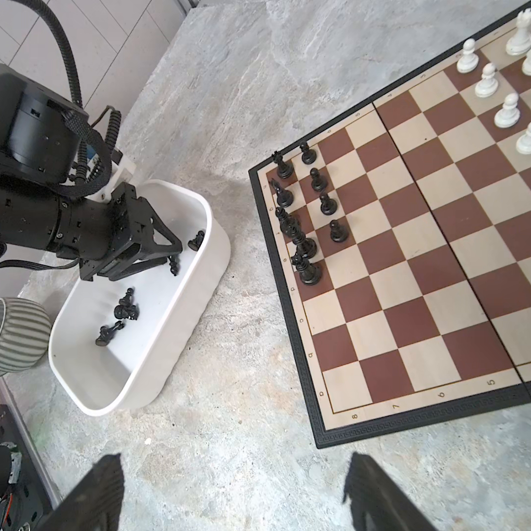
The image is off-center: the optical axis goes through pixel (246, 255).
Input: If the gripper's fingertips are the origin and the axes are the camera's (x right, y down, z forward), what are the black pawn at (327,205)'s coordinates in millimeters?
Output: [93, -122, 229]
